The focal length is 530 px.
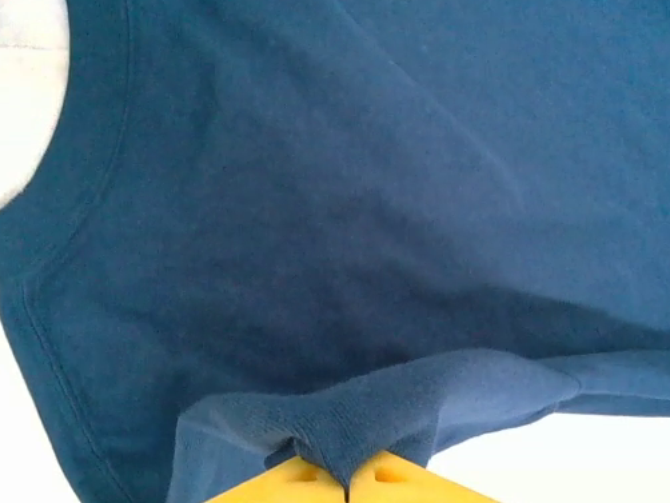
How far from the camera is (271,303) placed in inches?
9.63

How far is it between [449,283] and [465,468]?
0.10 meters

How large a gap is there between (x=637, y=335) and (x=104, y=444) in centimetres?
32.1

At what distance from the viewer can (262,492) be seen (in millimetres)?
72

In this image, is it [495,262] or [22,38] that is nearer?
[22,38]

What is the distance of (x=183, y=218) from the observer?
233 millimetres

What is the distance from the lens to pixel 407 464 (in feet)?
0.26

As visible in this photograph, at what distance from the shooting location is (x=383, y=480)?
78 mm

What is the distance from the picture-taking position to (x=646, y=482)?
0.35m

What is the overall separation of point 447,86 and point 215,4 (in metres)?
0.13

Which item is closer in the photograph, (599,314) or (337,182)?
(337,182)

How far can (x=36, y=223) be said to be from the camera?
0.692 feet

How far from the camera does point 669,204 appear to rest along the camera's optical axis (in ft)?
1.19

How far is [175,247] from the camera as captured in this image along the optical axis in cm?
23.1

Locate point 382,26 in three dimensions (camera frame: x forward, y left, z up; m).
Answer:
(0.278, -0.025, 0.117)

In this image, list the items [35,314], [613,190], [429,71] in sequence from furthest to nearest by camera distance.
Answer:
1. [613,190]
2. [429,71]
3. [35,314]

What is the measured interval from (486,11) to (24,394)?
303 millimetres

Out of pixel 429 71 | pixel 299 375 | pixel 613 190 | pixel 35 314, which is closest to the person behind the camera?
pixel 35 314

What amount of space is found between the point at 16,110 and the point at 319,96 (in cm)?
13.1

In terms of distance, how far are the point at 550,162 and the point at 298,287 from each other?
0.18 metres

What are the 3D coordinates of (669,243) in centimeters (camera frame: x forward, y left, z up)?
(35.7, -23.1, 0.5)

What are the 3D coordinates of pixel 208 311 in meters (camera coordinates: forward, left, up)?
(0.233, 0.056, -0.027)
